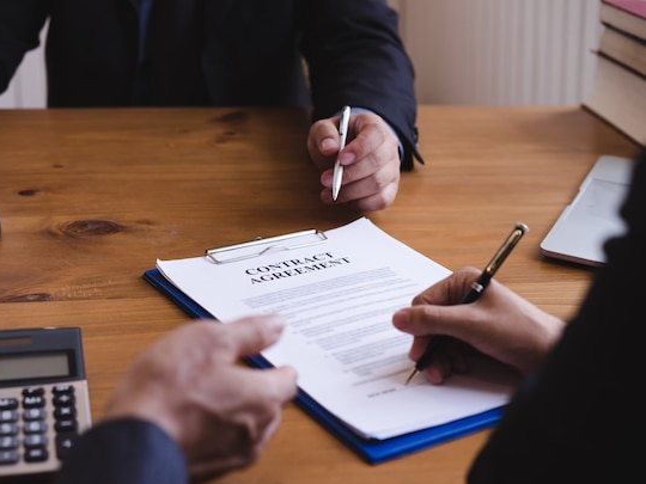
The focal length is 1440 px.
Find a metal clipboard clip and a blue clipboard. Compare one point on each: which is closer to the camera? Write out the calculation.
Metal clipboard clip: at (266, 246), depth ≈ 136.8 cm
Blue clipboard: at (329, 420), depth ≈ 106.9 cm
Compare the depths: 106.9 < 136.8
Answer: blue clipboard
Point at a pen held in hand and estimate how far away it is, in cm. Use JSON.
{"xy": [473, 293], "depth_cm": 112.7}
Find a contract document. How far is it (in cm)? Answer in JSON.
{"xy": [343, 325], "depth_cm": 119.4}
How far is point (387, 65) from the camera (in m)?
1.798
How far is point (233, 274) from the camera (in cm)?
130.4
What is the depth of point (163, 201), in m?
1.520
